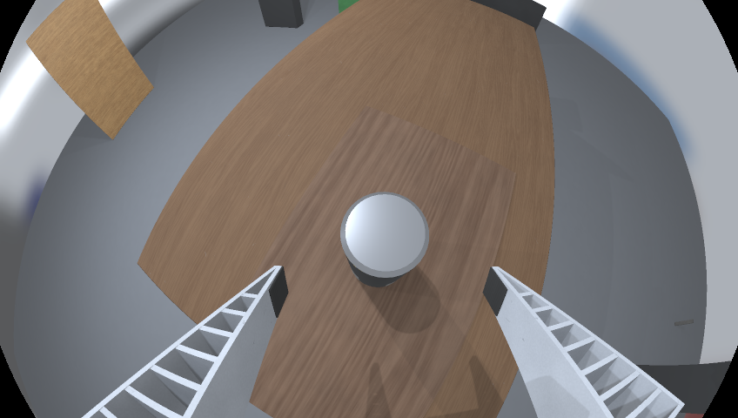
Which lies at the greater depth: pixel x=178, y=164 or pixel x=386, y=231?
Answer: pixel x=178, y=164
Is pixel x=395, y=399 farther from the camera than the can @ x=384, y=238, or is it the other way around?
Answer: pixel x=395, y=399
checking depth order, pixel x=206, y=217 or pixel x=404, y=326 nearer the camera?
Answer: pixel x=404, y=326
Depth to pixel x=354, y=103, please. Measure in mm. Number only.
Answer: 384
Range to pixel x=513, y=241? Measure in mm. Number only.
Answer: 298
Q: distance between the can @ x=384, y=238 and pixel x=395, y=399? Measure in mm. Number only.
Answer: 208
